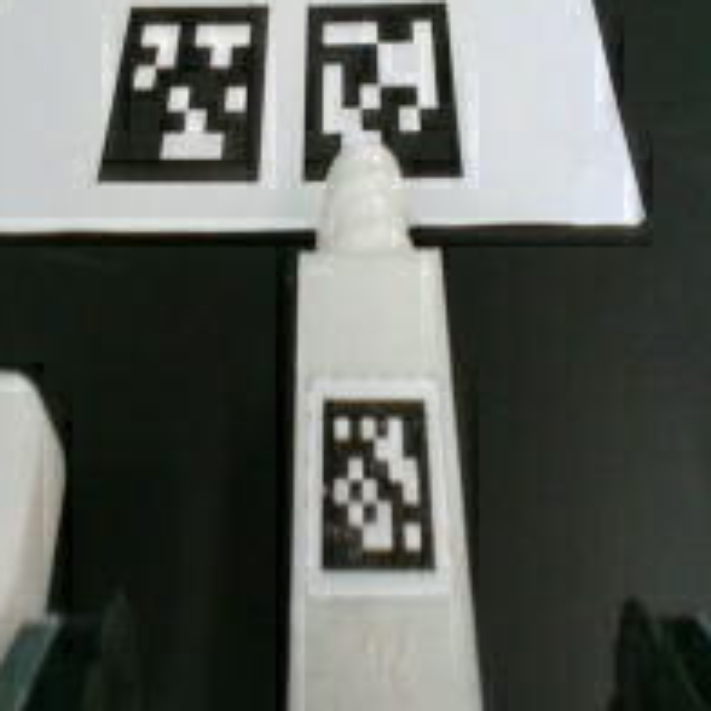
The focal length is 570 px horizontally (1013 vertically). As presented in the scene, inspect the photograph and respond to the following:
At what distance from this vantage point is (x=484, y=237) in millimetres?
164

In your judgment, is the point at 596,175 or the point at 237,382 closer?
the point at 237,382

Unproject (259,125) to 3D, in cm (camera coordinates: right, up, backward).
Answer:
(-3.0, 4.0, -17.7)

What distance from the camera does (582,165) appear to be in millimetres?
174

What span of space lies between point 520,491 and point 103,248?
0.118 metres

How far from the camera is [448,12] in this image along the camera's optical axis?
19.8 cm

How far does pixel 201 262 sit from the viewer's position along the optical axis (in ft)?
0.521

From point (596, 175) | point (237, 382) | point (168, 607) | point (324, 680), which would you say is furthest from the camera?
point (596, 175)

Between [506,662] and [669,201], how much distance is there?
0.098m

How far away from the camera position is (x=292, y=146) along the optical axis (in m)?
0.175

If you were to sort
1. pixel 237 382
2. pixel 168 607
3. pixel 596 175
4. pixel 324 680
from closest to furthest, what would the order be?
pixel 324 680, pixel 168 607, pixel 237 382, pixel 596 175

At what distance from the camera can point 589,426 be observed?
14.3 cm

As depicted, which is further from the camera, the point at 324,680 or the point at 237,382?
the point at 237,382

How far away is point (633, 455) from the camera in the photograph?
141mm

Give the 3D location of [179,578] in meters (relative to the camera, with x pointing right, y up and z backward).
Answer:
(-0.039, -0.028, -0.127)

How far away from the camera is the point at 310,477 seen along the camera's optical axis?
0.330 ft

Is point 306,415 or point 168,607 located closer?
point 306,415

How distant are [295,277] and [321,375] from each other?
0.053 m

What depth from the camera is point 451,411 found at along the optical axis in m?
0.107

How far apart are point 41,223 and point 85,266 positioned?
0.057ft

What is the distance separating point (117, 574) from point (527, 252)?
0.380 ft

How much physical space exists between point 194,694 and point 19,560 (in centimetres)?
3.7

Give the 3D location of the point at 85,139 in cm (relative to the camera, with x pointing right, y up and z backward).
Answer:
(-8.3, 3.7, -17.4)
